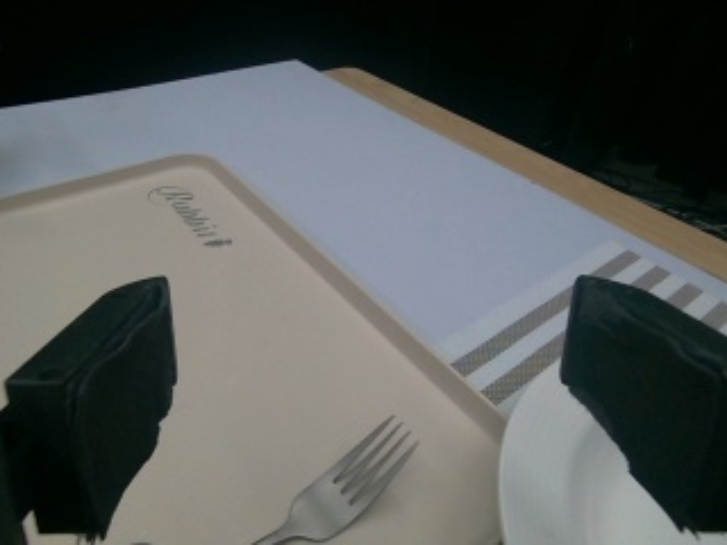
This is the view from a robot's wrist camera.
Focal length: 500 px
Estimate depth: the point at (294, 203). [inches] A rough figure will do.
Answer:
~16 inches
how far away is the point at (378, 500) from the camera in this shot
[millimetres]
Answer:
~219 millimetres
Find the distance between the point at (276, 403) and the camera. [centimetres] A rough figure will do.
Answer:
~25 centimetres
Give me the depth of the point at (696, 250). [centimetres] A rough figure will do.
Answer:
~44 centimetres
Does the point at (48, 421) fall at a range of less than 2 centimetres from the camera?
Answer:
Nope
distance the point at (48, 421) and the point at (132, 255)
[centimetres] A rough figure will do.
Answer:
~30 centimetres
